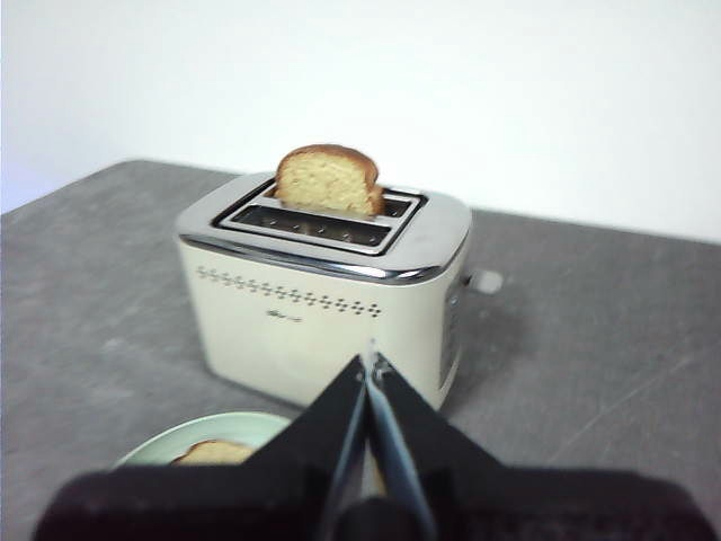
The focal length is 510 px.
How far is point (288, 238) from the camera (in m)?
0.404
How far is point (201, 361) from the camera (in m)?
0.549
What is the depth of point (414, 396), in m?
0.107
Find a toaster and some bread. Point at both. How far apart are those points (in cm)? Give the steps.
Toaster: at (296, 287), depth ≈ 39.3 cm
Bread: at (319, 177), depth ≈ 45.8 cm
Difference in the image plane ≈ 9.8 cm
Depth difference = 45.8 - 39.3 = 6.5 cm
Distance = sqrt(difference in the image plane^2 + depth difference^2) = sqrt(9.8^2 + 6.5^2) = 11.8 cm
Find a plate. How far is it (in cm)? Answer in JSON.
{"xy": [254, 428], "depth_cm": 44.6}
